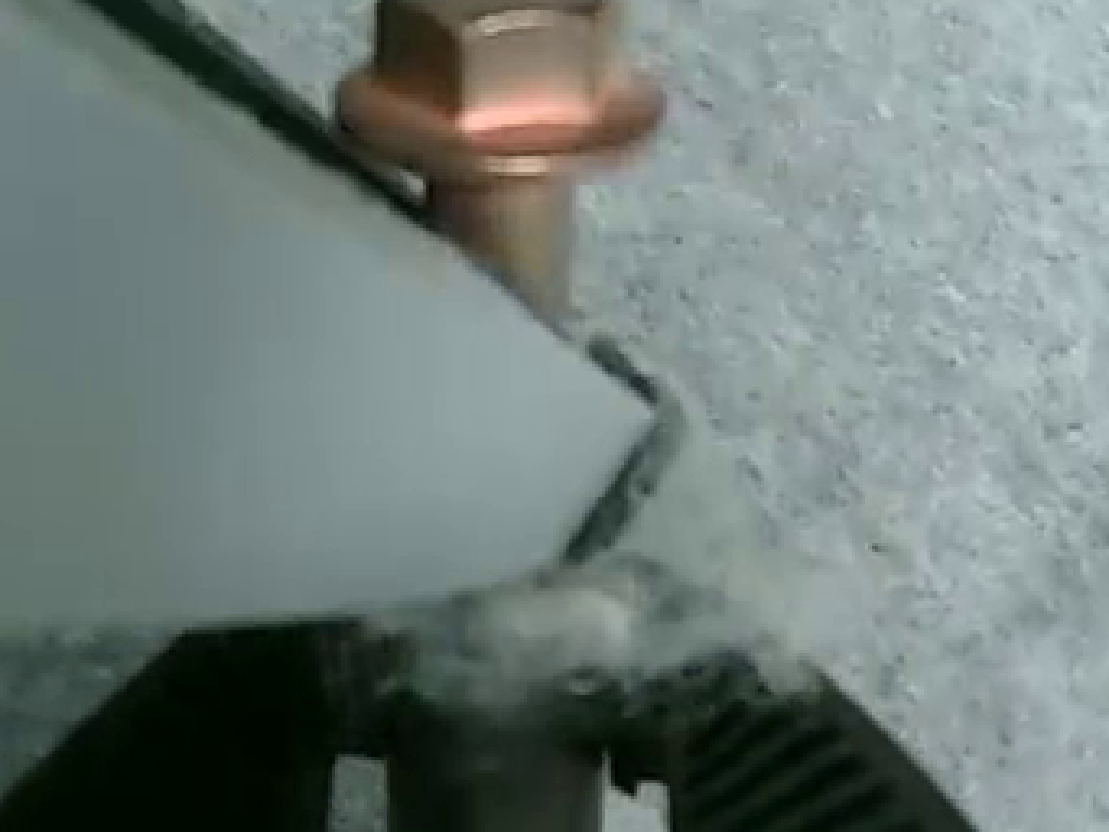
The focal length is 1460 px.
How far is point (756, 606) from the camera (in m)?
0.115
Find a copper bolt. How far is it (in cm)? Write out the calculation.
Location: (499, 86)
Opposite edges: (374, 48), (608, 161)
Apparent size = √((608 − 374)² + (161 − 48)²) = 260 px
Physical size ≈ 1.7 cm
Distance = focal length × physical size / apparent size = 1460 × 1.7 / 260 = 9.5 cm
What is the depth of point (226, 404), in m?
0.075
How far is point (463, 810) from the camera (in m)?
0.117
